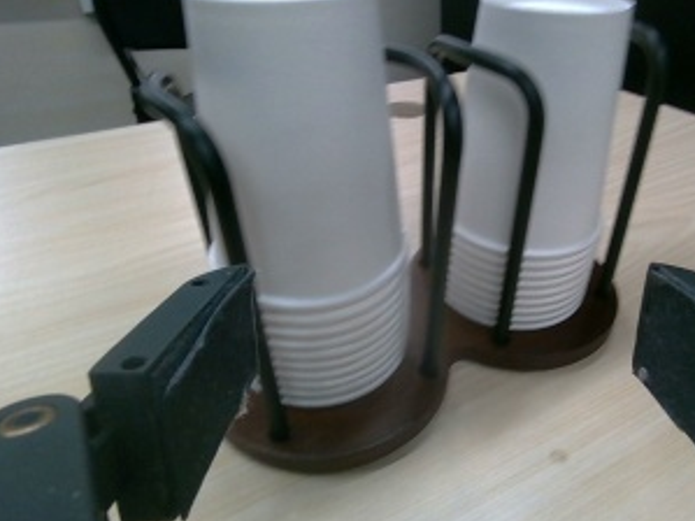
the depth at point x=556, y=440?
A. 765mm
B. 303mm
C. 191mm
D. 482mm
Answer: C. 191mm
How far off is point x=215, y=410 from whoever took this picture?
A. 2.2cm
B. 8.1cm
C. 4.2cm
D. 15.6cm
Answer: B. 8.1cm
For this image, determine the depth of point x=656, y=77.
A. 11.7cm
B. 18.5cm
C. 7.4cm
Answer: B. 18.5cm
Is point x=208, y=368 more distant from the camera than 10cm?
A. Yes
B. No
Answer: B. No
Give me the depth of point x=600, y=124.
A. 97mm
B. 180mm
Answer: B. 180mm
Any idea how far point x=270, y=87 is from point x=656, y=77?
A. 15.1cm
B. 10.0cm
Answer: A. 15.1cm
